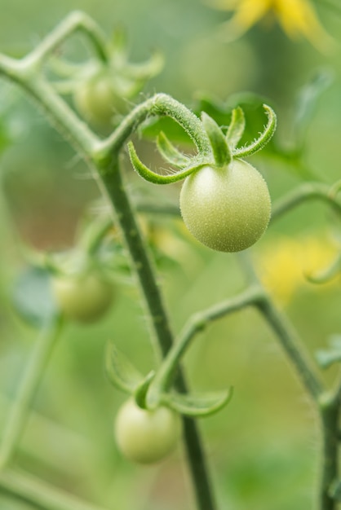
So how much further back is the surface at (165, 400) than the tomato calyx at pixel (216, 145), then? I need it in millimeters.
33 millimetres
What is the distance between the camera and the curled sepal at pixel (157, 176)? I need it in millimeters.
162 millimetres
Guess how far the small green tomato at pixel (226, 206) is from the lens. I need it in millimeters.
164 millimetres
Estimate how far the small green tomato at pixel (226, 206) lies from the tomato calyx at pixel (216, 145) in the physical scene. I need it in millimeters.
8 millimetres
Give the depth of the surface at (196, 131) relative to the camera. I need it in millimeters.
164 millimetres
